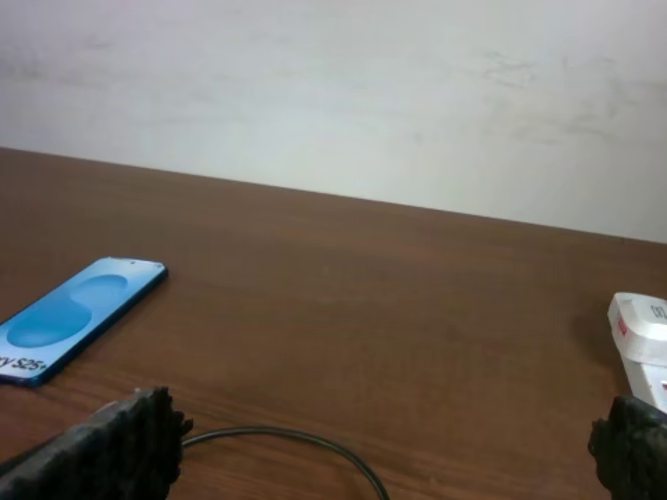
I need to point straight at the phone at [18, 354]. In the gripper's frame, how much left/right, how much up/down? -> 27.2 centimeters to the left and 13.3 centimeters down
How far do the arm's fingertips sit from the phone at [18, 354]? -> 35.6 centimeters
